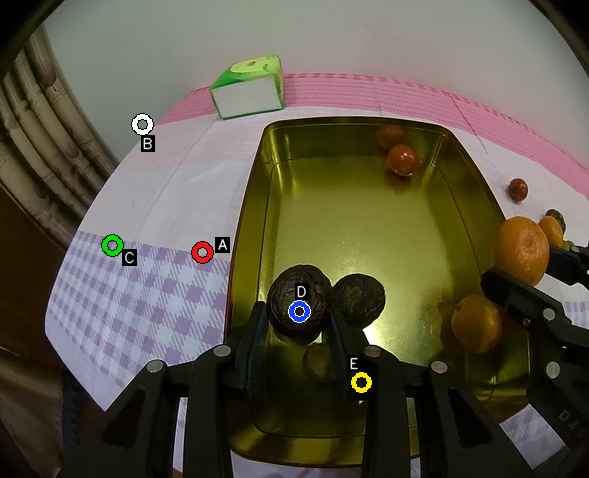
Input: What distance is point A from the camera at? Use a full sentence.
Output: The depth of point A is 17.5 centimeters.
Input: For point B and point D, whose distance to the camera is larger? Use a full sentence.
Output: When point B and point D are compared by camera distance, the farther is point B.
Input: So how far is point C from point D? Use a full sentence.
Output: Going straight from point C to point D covers 23.2 centimeters.
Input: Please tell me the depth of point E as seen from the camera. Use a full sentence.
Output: Point E sits 6.4 centimeters from the camera.
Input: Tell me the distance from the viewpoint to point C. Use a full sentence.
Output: From the look of it, point C is 19.6 centimeters from the camera.
